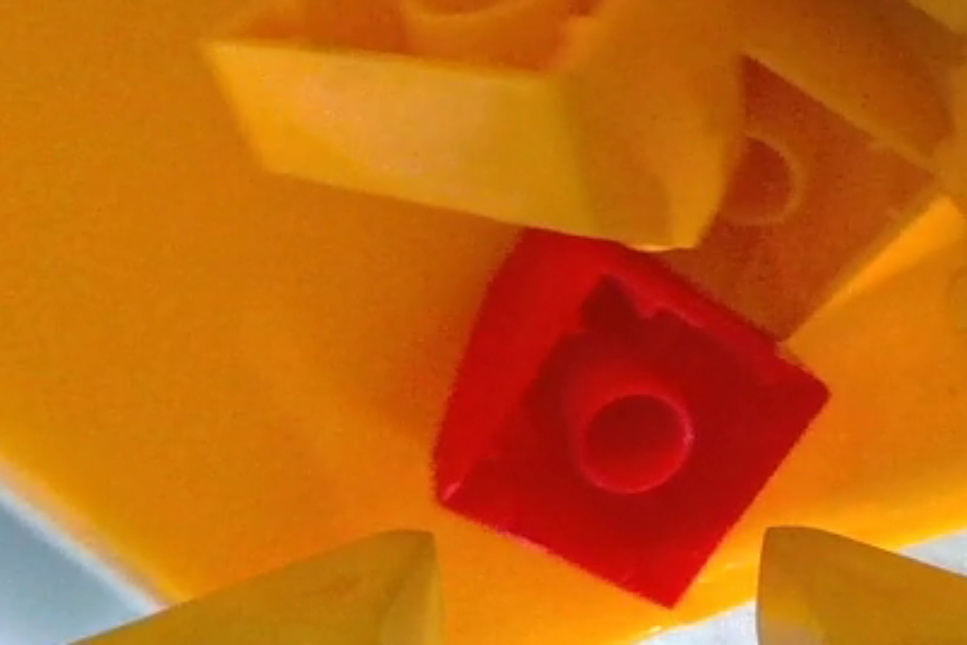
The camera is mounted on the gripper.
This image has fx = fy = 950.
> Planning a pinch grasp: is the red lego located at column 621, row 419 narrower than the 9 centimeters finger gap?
yes
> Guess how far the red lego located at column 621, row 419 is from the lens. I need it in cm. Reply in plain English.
Approximately 10.3 centimeters.
